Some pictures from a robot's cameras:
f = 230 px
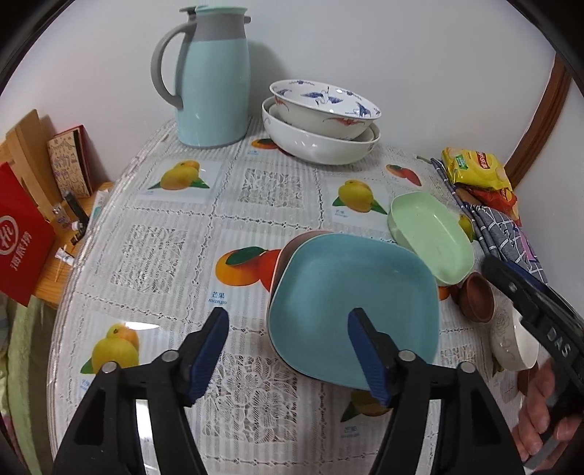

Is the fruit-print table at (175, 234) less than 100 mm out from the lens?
nope
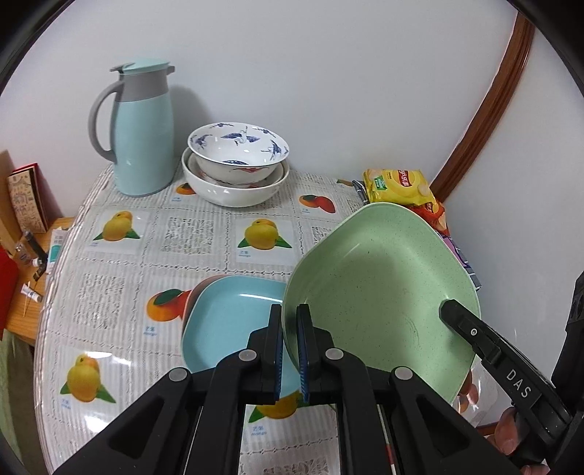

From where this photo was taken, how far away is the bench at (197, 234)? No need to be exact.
Depth: 327 mm.
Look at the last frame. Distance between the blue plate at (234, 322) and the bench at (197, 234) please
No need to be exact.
152 mm or so.
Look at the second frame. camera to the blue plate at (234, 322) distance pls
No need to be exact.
Around 256 mm.
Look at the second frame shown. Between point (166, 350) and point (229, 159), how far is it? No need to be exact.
Roughly 364 mm in a straight line.
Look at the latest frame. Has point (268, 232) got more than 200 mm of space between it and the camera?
yep
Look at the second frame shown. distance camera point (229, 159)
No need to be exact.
I'd estimate 416 mm.
